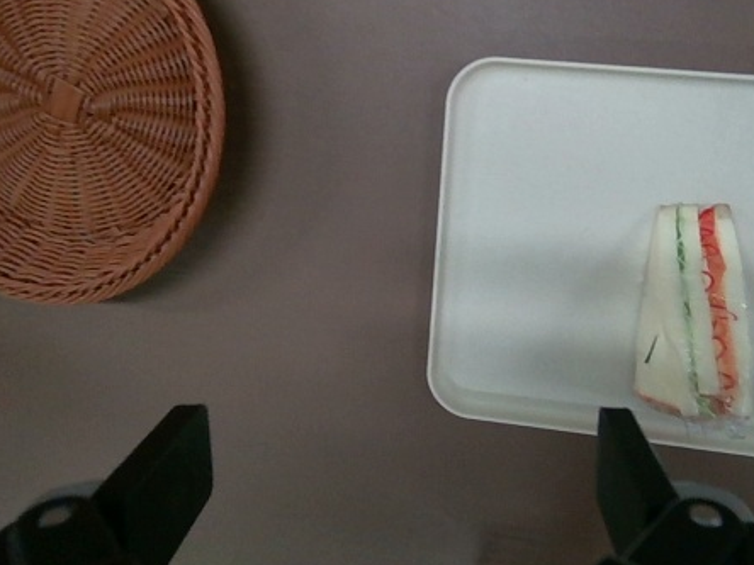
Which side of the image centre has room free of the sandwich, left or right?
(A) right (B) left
(B)
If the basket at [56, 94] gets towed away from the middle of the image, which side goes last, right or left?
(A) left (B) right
(B)
